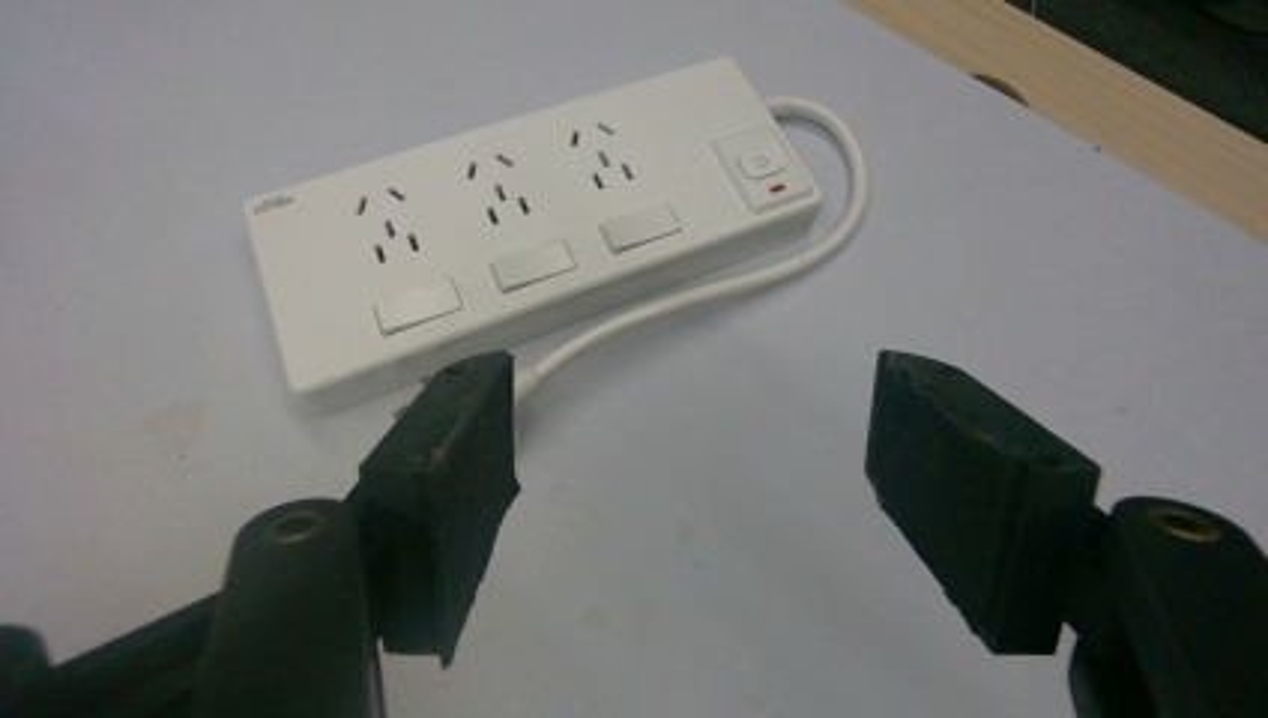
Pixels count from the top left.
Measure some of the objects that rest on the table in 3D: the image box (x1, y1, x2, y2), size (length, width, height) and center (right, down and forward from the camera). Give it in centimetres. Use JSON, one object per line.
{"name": "white power strip", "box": [245, 60, 822, 404], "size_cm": [20.8, 9.0, 2.7], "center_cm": [-3.7, -5.4, 26.3]}

